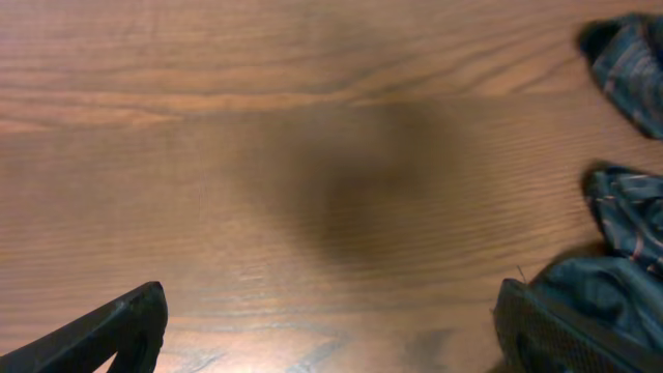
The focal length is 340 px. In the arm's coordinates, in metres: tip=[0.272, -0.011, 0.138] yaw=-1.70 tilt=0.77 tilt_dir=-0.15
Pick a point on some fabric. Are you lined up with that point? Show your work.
Fabric: at (623, 191)
Spot straight below the gripper: (324, 305)
Error right in the picture: about 0.232 m
Error up in the picture: about 0.086 m
Picture right, in the arm's axes = (cos(yaw), sin(yaw)) = (cos(-1.70), sin(-1.70)) = (-0.129, -0.992)
Picture up, in the arm's axes = (-sin(yaw), cos(yaw)) = (0.992, -0.129)
Move = error right * picture right + error up * picture up = 0.232 * (-0.129, -0.992) + 0.086 * (0.992, -0.129) = (0.055, -0.241) m
Target = tip + move = (0.272, -0.011) + (0.055, -0.241) = (0.327, -0.252) m
Distance to move = sqrt(0.055^2 + (-0.241)^2) = 0.247 m
Lined up (within 0.02 m)? 0.247 >= 0.02, so no
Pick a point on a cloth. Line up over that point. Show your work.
Cloth: at (604, 286)
Spot straight below the gripper: (324, 305)
Error right in the picture: about 0.202 m
Error up in the picture: about 0.014 m
Picture right, in the arm's axes = (cos(yaw), sin(yaw)) = (cos(-1.70), sin(-1.70)) = (-0.129, -0.992)
Picture up, in the arm's axes = (-sin(yaw), cos(yaw)) = (0.992, -0.129)
Move = error right * picture right + error up * picture up = 0.202 * (-0.129, -0.992) + 0.014 * (0.992, -0.129) = (-0.012, -0.202) m
Target = tip + move = (0.272, -0.011) + (-0.012, -0.202) = (0.260, -0.213) m
Distance to move = sqrt((-0.012)^2 + (-0.202)^2) = 0.202 m
Lined up already (within 0.02 m)? 0.202 >= 0.02, so no
